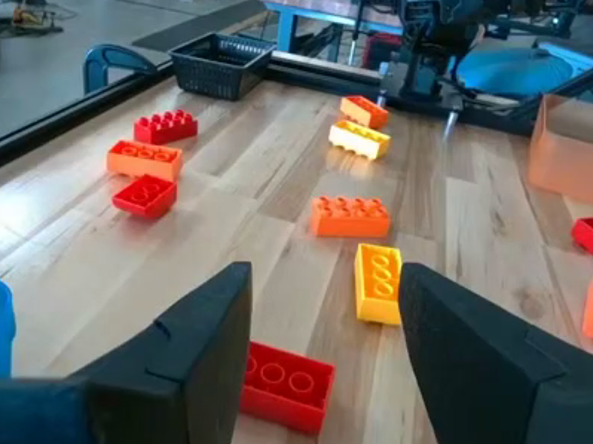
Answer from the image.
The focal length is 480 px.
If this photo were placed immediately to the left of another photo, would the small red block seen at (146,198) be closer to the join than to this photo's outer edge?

no

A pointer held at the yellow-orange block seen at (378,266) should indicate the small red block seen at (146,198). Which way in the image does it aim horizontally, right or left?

left

